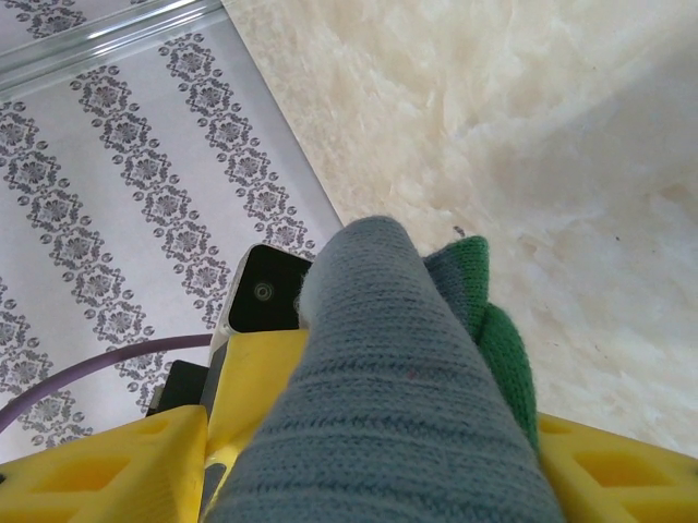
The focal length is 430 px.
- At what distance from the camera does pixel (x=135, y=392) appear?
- around 606 millimetres
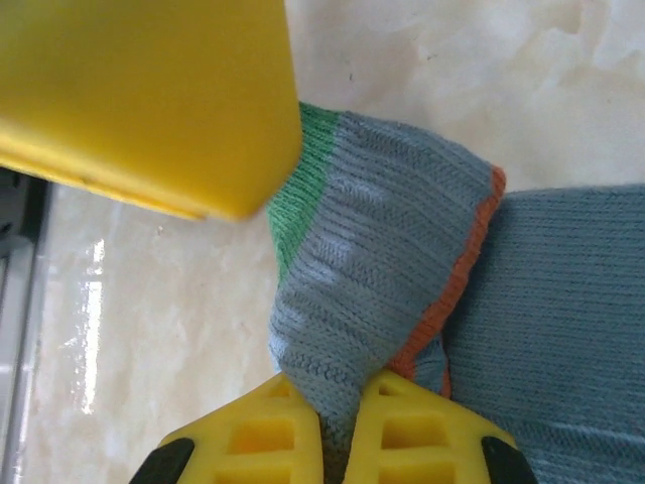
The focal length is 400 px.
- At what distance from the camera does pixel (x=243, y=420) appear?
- around 70 millimetres
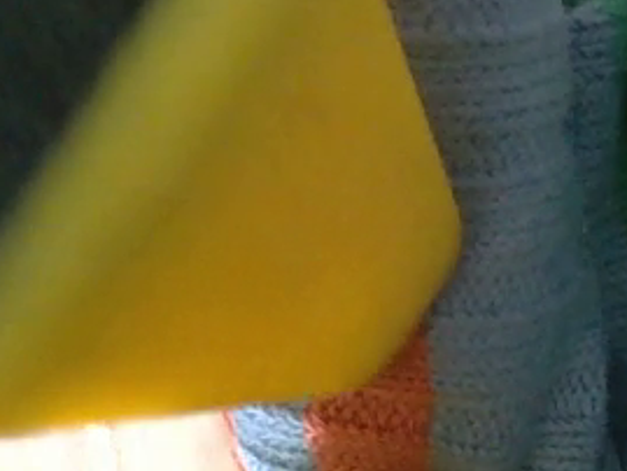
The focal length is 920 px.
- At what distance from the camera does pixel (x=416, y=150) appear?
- around 60 millimetres
